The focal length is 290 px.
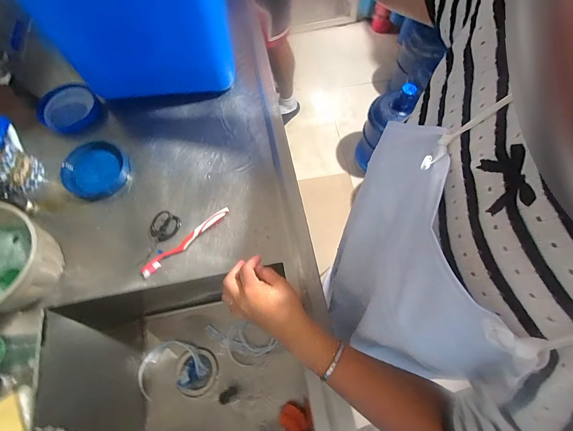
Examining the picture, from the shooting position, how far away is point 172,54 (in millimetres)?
559

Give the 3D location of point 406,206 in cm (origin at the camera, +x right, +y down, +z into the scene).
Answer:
(11.0, -0.8, 26.2)

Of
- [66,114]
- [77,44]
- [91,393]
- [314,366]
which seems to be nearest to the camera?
[314,366]

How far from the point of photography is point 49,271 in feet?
1.597

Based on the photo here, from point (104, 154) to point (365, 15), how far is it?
2.111 metres

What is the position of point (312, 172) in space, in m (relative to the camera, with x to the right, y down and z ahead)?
(0.145, -0.235, 1.571)

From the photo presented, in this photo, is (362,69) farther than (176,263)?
Yes

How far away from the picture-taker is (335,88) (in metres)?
1.804

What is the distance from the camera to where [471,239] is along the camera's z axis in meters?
0.201

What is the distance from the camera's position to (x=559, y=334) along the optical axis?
0.160 meters

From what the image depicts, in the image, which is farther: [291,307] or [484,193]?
[291,307]

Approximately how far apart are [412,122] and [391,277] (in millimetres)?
155

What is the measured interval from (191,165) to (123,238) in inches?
7.60

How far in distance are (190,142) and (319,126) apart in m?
1.223

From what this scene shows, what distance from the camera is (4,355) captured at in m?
0.487

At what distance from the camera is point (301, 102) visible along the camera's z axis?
170.8 centimetres

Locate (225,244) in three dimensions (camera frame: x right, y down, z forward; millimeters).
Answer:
(-115, 55, 540)

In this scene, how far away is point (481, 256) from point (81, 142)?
0.735 meters

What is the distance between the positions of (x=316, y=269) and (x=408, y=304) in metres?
0.282

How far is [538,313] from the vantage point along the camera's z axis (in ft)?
0.550

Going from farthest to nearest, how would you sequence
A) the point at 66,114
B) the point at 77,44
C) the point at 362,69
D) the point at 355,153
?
the point at 362,69 → the point at 355,153 → the point at 66,114 → the point at 77,44

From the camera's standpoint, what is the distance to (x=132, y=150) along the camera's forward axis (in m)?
0.604

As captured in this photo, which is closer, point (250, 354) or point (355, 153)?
point (250, 354)
